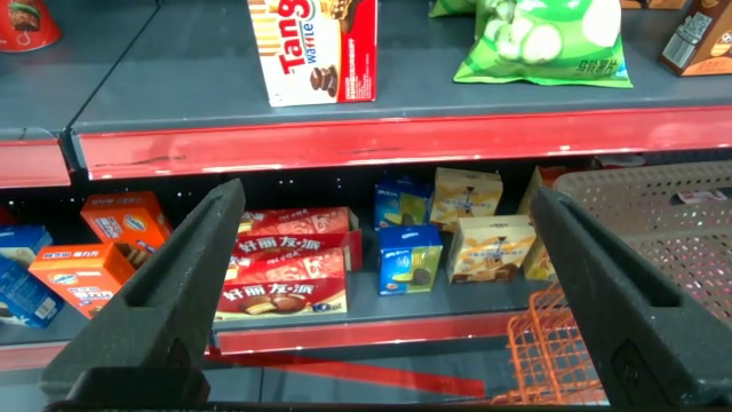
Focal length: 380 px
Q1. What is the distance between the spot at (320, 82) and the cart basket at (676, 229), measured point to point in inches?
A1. 16.9

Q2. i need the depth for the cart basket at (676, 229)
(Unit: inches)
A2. 16.7

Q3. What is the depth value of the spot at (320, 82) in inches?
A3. 11.9

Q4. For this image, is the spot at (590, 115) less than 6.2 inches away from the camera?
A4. no

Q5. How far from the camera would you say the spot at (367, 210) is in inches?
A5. 29.5

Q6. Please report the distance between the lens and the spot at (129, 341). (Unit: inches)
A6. 2.6

